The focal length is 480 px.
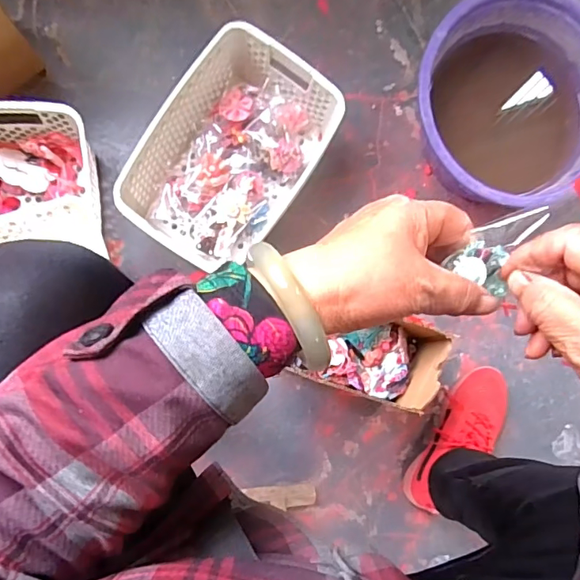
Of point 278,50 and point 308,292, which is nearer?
point 308,292

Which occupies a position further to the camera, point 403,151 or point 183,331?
point 403,151

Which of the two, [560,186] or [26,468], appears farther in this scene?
[560,186]

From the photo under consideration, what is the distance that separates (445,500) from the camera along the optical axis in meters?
0.601

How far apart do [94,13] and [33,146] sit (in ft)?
0.775

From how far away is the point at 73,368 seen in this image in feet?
0.740

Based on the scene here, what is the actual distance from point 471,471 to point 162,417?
48.4 cm

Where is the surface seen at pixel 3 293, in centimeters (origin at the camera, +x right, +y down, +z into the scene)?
(-15.7, 0.4, 26.4)

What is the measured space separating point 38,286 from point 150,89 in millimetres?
602

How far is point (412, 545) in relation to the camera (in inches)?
27.90

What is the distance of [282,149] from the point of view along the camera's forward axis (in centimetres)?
72.0

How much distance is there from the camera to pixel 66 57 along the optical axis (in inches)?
30.81

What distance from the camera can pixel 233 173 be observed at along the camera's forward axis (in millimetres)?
740

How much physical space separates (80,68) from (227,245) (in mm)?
351

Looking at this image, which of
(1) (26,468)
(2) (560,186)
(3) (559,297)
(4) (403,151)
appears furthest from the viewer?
(4) (403,151)

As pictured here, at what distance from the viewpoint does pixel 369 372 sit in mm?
665

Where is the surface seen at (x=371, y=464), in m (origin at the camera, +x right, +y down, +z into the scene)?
(0.128, 0.278, 0.724)

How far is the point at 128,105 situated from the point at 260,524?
0.671 meters

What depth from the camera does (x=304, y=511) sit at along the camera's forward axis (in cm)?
71.0

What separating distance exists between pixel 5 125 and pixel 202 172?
278 mm

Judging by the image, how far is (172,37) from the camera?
0.800m

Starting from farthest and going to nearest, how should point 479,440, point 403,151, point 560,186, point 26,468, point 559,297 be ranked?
1. point 403,151
2. point 560,186
3. point 479,440
4. point 559,297
5. point 26,468

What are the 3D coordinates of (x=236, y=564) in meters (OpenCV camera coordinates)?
(-0.029, 0.150, 0.240)
